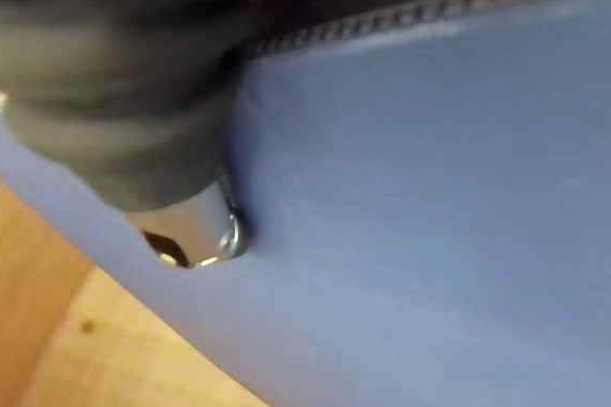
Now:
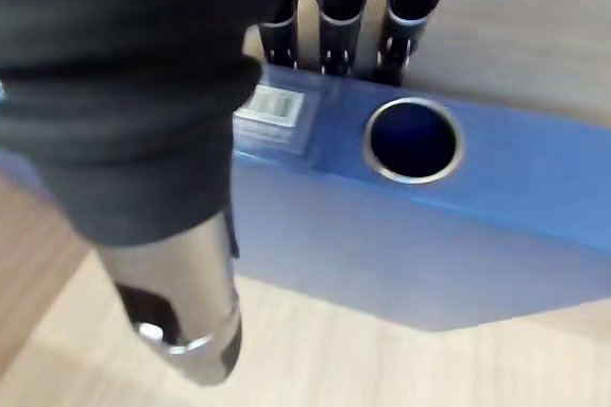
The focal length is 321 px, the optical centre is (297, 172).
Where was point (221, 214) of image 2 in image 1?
on the gripper
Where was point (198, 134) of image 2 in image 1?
on the gripper
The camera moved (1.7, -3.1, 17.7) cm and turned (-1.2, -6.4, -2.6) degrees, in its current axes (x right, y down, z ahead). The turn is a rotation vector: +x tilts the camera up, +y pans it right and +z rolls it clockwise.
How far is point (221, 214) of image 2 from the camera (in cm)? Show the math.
Match in image 1: it moves with the camera, so can't triangulate
Depth ≈ 6.4 cm
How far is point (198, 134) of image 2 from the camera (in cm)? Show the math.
Match in image 1: it moves with the camera, so can't triangulate
Depth ≈ 5.2 cm
